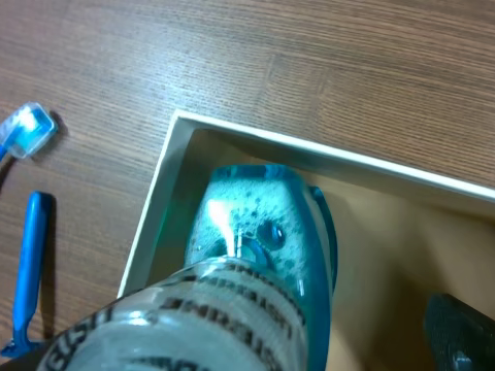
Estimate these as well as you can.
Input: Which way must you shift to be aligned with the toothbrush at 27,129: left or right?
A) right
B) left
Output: B)
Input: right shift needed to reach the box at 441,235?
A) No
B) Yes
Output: B)
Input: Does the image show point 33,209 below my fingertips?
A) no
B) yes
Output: A)
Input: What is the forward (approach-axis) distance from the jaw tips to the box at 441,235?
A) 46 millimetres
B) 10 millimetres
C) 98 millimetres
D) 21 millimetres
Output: C)
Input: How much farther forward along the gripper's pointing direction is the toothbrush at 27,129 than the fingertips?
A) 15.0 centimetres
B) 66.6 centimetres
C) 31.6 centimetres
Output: A)
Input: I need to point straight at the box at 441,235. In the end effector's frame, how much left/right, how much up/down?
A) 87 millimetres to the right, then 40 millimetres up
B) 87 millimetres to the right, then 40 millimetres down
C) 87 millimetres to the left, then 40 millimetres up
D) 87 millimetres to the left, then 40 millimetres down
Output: B)
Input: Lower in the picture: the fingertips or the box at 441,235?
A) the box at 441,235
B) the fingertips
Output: B)
